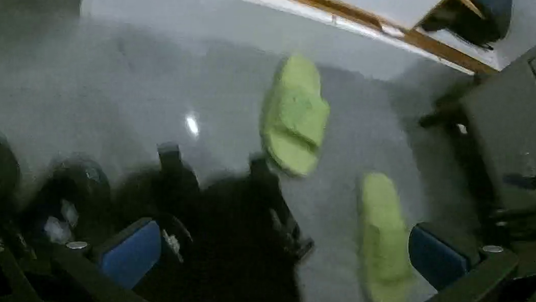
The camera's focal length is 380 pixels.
the lime-green slide at (296,113) width (real) (centimetres)	10.1
depth to the lime-green slide at (296,113) (centimetres)	58.4
